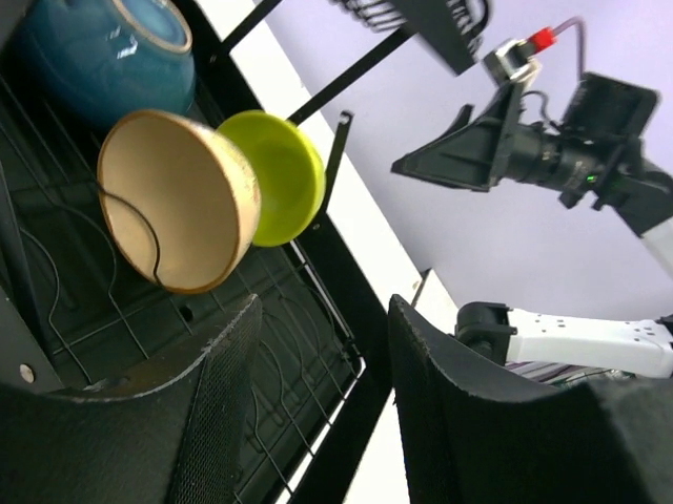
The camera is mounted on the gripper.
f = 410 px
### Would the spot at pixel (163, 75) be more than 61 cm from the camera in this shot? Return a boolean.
false

